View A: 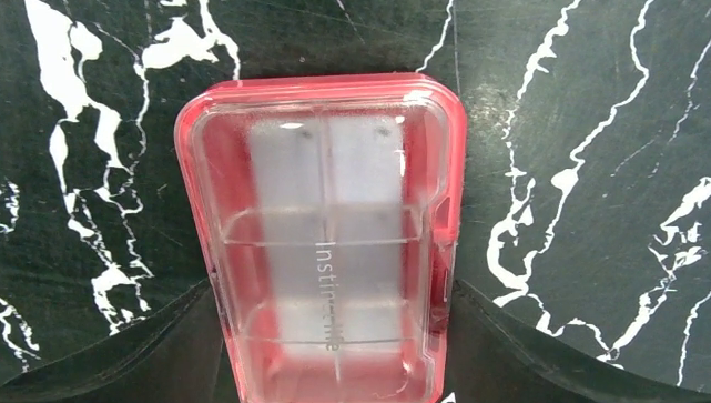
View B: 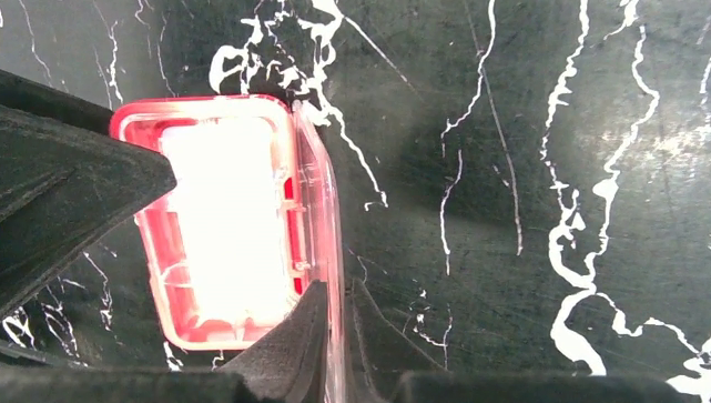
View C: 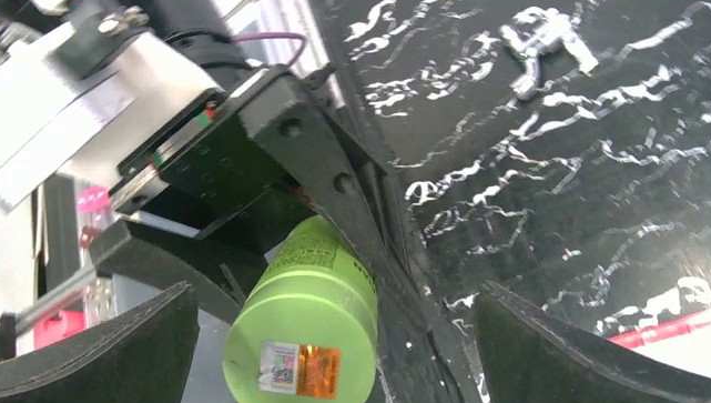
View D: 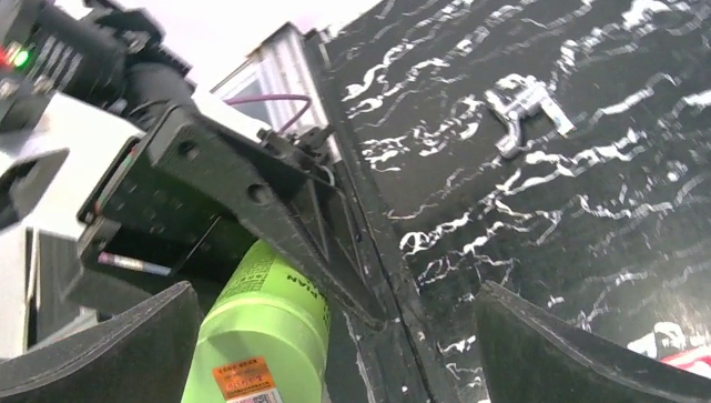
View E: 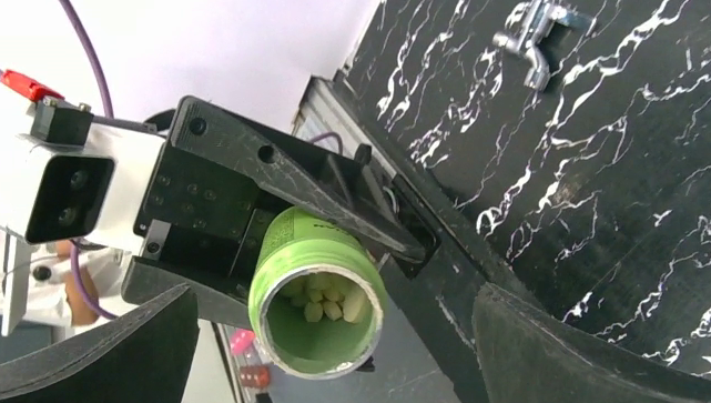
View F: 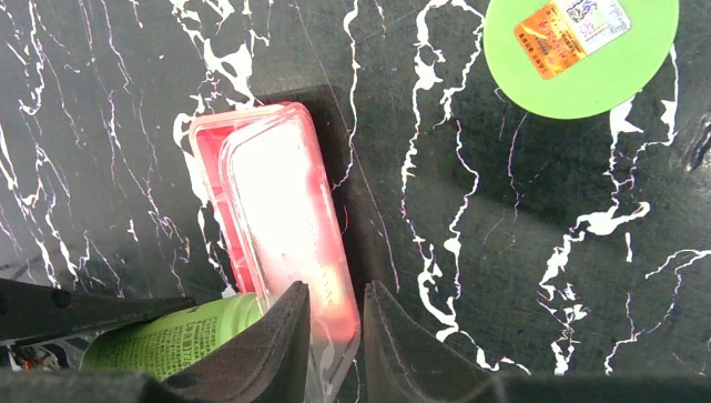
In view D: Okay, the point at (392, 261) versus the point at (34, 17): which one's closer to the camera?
The point at (34, 17).
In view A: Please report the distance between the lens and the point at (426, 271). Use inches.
Around 5.5 in.
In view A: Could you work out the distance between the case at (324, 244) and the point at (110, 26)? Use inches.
Around 3.1 in.
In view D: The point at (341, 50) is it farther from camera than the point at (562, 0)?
Yes.
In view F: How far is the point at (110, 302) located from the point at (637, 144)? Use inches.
Around 8.4 in.
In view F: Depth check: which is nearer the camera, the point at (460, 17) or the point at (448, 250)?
The point at (460, 17).
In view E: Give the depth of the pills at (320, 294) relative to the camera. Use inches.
Around 7.6 in.
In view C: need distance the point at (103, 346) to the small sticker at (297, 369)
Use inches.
Around 2.8 in.
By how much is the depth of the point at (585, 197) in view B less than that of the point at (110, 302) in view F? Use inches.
1.3 in.
